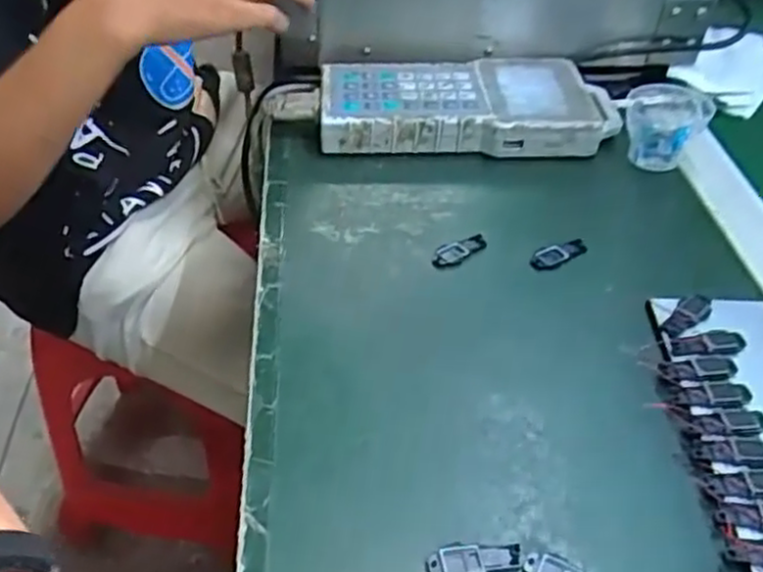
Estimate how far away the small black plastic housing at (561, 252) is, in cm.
47.1
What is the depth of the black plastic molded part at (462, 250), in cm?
47.6
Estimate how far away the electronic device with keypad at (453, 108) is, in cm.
57.8
